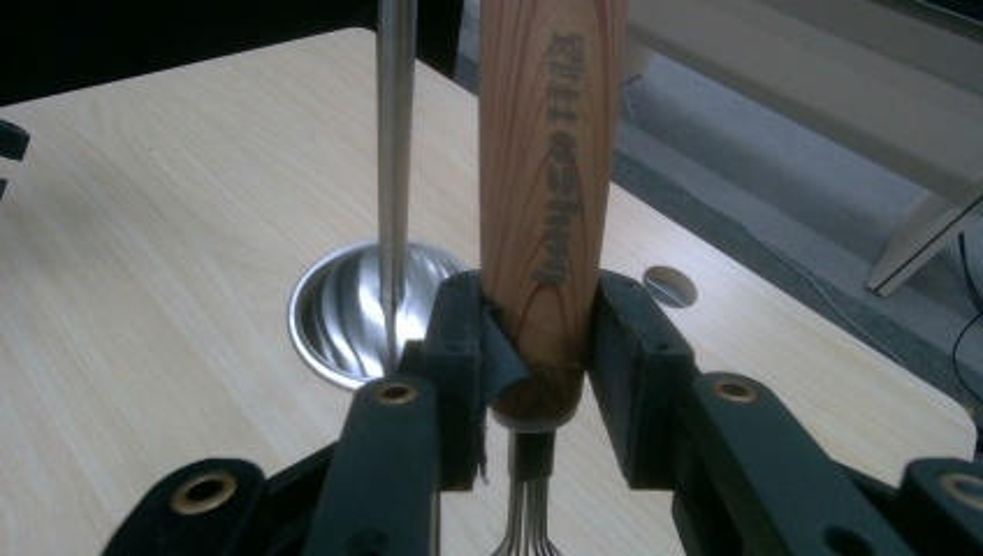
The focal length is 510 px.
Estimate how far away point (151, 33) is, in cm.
110.6
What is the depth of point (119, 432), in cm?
29.6
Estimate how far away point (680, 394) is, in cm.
7.5
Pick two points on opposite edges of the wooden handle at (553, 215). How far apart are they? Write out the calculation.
Physical size ≈ 2.2 cm
Edges: (481, 215), (603, 215)
Apparent size = 603 - 481 = 122 px
